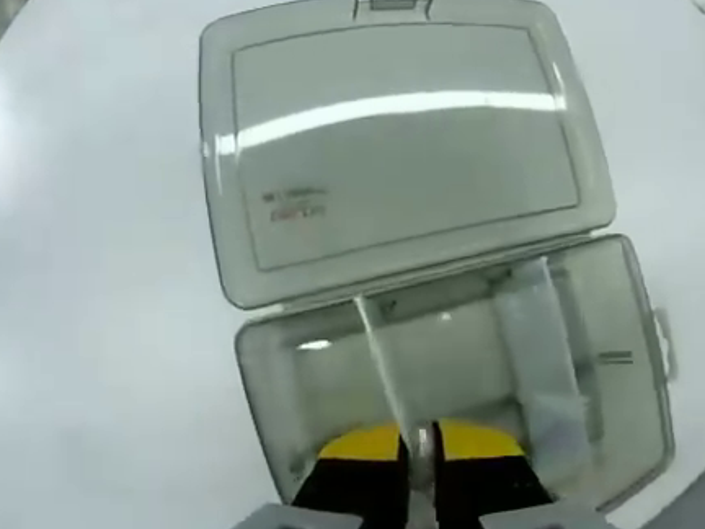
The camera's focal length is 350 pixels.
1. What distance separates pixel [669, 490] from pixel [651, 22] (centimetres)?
53.8 centimetres
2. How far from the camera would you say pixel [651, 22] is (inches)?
9.5 inches
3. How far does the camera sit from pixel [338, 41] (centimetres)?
12.1 centimetres
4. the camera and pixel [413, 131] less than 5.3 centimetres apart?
no
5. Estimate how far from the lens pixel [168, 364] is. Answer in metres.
0.153 metres
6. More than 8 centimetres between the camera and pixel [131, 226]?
yes
